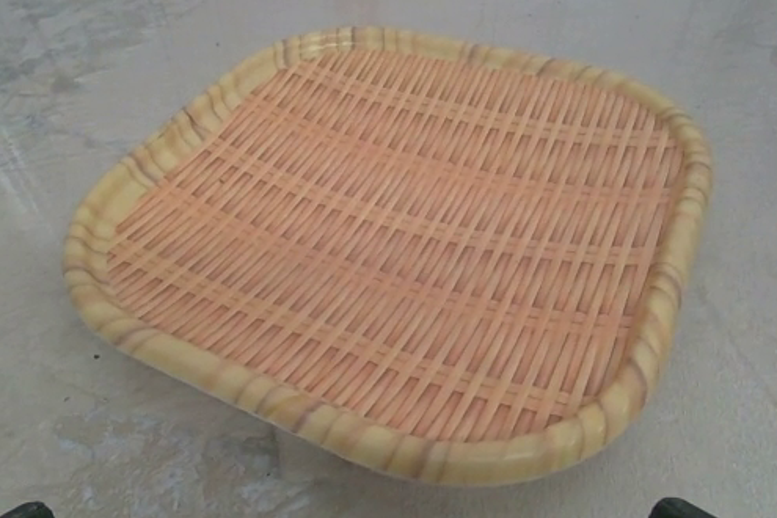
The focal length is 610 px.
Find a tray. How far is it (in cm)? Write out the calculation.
Location: (380, 259)
Edge pixels: (115, 166), (674, 321)
Apparent size = sqrt((674 - 115)^2 + (321 - 166)^2) = 580 px
True size: about 19.7 cm
Distance = focal length * true size / apparent size = 610 * 19.7 / 580 = 20.7 cm
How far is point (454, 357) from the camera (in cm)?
18.0
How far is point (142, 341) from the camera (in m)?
0.177
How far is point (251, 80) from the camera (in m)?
0.273
